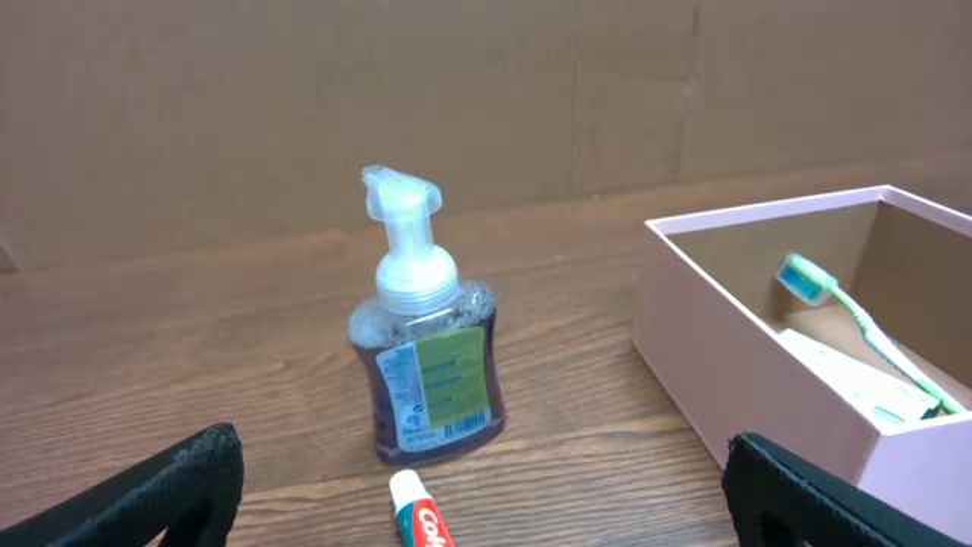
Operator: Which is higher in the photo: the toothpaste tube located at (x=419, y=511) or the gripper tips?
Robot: The gripper tips.
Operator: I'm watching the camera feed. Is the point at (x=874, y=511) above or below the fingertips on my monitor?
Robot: Below.
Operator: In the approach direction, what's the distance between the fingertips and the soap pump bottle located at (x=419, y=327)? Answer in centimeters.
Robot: 14.4 centimeters.
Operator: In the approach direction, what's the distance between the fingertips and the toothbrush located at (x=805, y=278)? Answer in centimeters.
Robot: 24.2 centimeters.
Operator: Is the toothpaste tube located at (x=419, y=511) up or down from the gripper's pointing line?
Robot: Down.
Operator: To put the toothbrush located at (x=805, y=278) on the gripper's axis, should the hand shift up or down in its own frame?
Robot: Down.
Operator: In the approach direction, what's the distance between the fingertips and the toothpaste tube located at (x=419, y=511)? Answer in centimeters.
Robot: 9.9 centimeters.
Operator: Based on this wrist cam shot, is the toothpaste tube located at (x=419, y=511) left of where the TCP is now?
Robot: Yes.
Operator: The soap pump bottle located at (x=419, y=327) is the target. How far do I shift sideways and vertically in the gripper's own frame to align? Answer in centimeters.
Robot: Left: 3.4 centimeters / down: 6.2 centimeters.
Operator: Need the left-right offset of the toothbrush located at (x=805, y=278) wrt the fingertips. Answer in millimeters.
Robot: Right: 226 millimeters.
